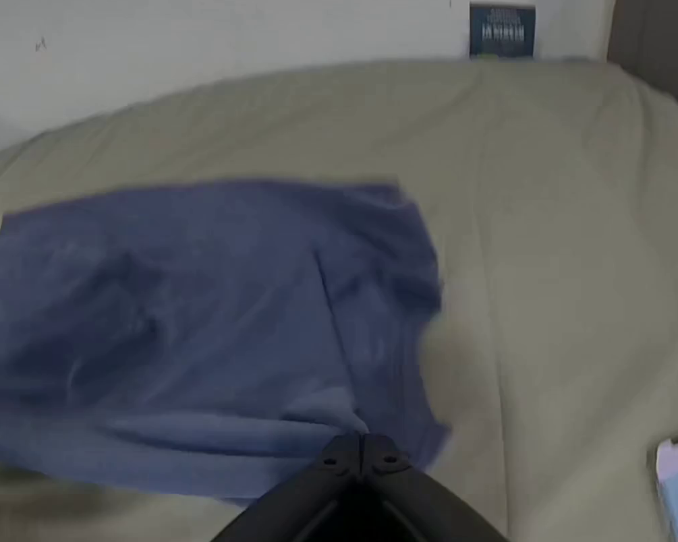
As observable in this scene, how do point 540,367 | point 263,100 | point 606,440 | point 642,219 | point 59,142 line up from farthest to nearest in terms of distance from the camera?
point 59,142 → point 263,100 → point 642,219 → point 540,367 → point 606,440

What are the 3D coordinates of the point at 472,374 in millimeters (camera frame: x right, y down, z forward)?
(92, 72, 247)

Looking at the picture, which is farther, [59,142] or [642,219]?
[59,142]

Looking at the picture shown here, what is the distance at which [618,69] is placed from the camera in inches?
24.27

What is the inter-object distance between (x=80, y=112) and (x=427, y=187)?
1.151 meters

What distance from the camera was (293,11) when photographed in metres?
0.799

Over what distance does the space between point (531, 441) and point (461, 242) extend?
18.3cm

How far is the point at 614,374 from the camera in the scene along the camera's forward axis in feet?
0.735

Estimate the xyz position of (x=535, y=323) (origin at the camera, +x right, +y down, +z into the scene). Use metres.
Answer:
(0.150, 0.040, 0.265)

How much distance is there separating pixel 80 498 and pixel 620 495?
375 mm

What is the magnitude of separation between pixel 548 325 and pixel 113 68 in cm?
119.3

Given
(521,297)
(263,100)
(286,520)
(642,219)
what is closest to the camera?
(286,520)

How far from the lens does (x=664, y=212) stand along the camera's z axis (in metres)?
0.314

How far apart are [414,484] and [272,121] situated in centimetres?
57.7

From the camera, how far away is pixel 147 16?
0.784m

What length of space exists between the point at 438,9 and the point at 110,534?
3.553 feet

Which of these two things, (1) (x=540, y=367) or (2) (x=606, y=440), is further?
(1) (x=540, y=367)

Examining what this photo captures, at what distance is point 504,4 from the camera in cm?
74.2

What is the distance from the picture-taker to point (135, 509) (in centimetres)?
20.7

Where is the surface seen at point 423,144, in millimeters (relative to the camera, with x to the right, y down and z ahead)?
(104, -159, 456)

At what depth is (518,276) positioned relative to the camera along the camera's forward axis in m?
0.297

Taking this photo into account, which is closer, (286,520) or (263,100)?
(286,520)

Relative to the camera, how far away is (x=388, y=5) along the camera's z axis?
2.554 feet
